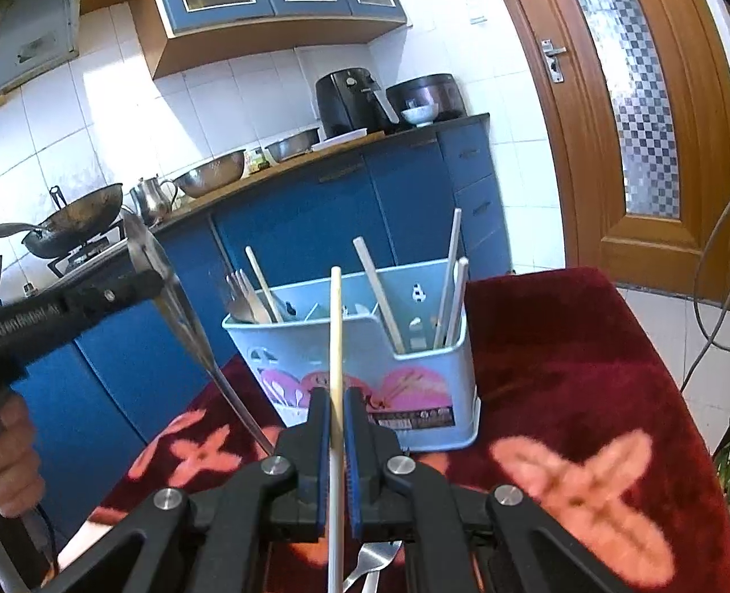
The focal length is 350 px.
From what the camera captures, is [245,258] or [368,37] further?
[368,37]

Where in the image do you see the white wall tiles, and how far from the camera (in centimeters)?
(116, 102), 83.9 centimeters

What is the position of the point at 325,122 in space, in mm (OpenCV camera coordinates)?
(-142, -674, 1232)

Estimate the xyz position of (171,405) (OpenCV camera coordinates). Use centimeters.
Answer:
(-42.8, 24.3, 66.7)

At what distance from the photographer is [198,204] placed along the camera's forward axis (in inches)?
25.44

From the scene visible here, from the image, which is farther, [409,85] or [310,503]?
[409,85]

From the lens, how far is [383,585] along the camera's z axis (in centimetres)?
16.5

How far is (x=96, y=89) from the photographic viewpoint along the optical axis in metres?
0.773

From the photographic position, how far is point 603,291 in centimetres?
38.6

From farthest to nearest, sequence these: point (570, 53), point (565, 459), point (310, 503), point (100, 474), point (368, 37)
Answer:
point (368, 37)
point (570, 53)
point (100, 474)
point (565, 459)
point (310, 503)

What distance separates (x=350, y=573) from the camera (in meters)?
0.178

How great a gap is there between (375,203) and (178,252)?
0.567 metres

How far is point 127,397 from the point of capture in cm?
59.5

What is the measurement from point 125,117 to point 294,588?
4.345 ft

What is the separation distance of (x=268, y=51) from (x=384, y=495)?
159.0cm

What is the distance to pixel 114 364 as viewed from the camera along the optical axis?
0.574 meters

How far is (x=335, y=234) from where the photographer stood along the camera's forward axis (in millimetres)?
911

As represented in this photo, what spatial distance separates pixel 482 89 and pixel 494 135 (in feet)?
0.703
